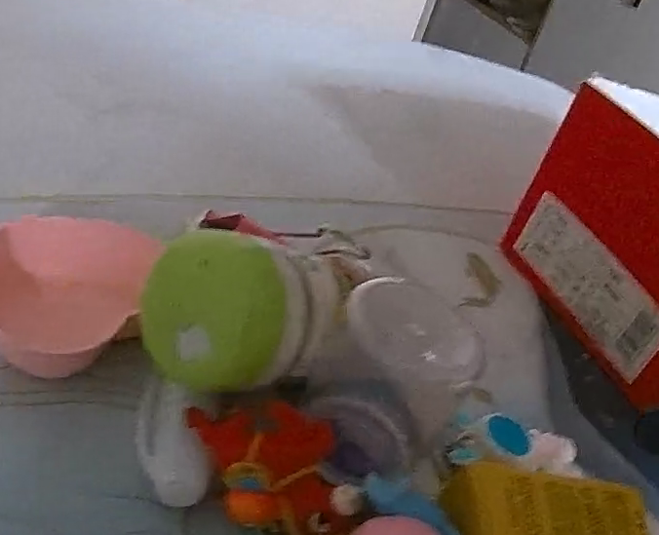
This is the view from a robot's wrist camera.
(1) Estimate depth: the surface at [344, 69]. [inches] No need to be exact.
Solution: It's 22 in away.
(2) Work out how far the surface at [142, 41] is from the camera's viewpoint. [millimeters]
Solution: Looks like 474 mm.
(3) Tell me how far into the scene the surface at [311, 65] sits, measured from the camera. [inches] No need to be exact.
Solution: Estimated at 21 in.
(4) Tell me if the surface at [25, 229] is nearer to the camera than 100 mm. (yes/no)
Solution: no
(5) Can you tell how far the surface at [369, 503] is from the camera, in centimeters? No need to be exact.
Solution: Roughly 19 cm from the viewpoint.
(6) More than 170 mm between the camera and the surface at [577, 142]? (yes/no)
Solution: yes
